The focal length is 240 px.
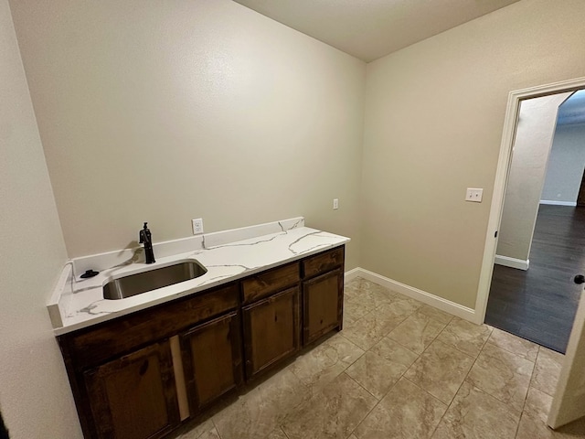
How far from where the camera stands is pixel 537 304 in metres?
2.53

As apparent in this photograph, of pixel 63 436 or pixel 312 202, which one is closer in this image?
pixel 63 436

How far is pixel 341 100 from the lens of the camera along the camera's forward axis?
2.56 m

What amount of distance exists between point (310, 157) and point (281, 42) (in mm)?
1000

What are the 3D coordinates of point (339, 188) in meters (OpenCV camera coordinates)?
(0.55, -0.36, 2.77)

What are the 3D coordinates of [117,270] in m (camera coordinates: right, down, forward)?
(-1.08, 0.31, 1.45)

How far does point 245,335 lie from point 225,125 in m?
1.51

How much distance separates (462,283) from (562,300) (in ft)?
4.26

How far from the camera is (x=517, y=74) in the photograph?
5.94 ft

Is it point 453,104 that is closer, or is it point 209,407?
point 209,407

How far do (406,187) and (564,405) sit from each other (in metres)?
1.91

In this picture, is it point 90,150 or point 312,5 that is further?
point 312,5

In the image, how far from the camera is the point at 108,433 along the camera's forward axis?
112 cm

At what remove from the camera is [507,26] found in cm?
179

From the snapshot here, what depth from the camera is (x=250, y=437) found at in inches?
53.1

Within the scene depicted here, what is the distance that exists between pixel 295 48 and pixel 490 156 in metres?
1.94

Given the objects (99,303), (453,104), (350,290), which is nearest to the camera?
(99,303)

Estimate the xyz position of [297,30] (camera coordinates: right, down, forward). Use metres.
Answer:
(0.04, -1.66, 2.08)

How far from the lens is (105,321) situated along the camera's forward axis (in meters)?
1.03

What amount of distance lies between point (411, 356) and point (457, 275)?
98 centimetres

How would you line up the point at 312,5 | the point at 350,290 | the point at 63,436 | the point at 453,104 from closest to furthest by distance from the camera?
the point at 63,436, the point at 312,5, the point at 453,104, the point at 350,290

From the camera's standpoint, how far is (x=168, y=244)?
5.48 ft

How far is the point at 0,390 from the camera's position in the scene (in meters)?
0.51
